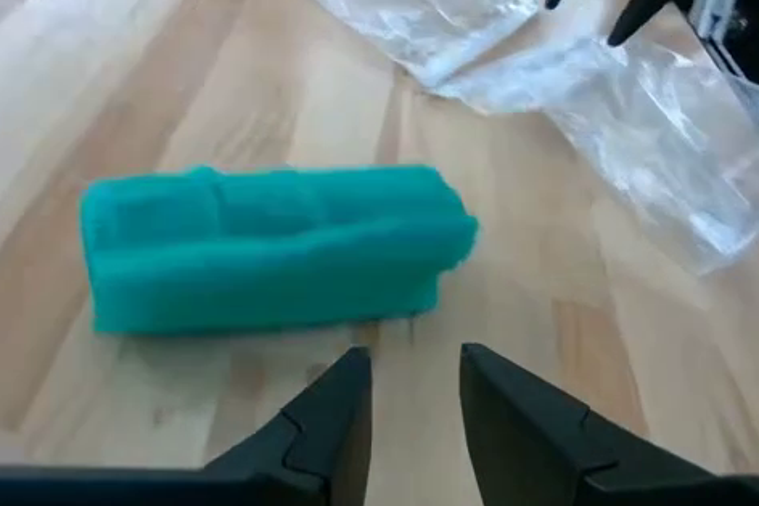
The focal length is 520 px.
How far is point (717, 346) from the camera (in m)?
0.20
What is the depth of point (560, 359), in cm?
18.2
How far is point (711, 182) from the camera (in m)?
0.26
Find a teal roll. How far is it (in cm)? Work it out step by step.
Position in the image: (278, 248)
Opposite edges: (86, 255), (475, 235)
Size in the image = √((475 − 86)² + (255 − 235)²) = 390 px
Actual size ≈ 10.6 cm
Depth = focal length × actual size ÷ size in the image = 520 × 10.6 ÷ 390 = 14.1 cm
